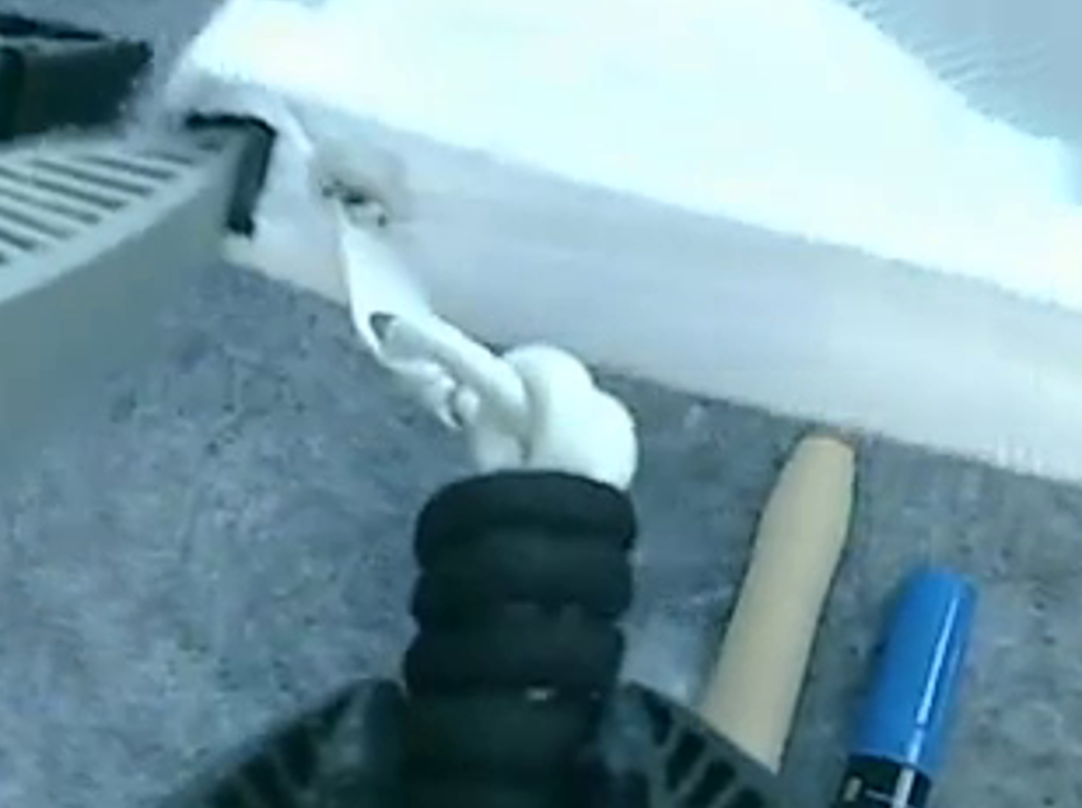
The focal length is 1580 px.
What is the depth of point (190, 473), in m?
0.23
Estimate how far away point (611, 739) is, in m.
0.12
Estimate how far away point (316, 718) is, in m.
0.12
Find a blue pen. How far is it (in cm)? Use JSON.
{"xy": [912, 701], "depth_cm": 18.6}
